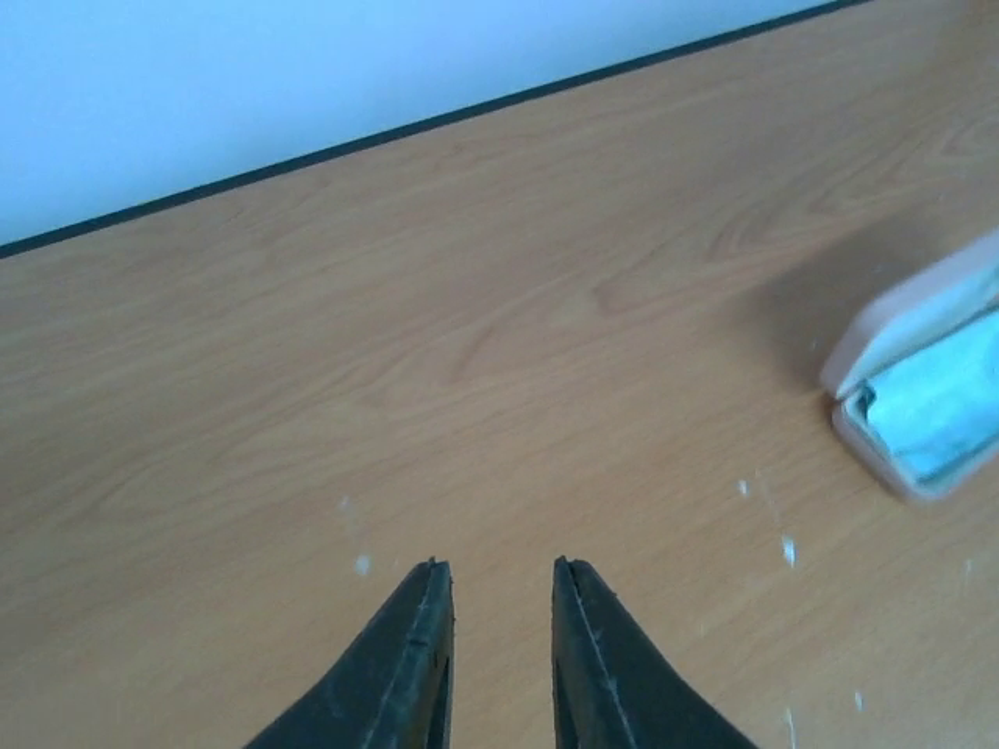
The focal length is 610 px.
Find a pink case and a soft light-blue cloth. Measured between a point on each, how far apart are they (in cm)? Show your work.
Pink case: at (956, 289), depth ≈ 32.9 cm
Soft light-blue cloth: at (934, 409), depth ≈ 35.3 cm
Difference across the image ≈ 6.7 cm
Depth difference = 35.3 − 32.9 = 2.4 cm
Total distance = √(difference across the image² + depth difference²) = √(6.7² + 2.4²) = 7.1 cm
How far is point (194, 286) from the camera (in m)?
0.39
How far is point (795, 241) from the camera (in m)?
0.43
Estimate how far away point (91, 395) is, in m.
0.35
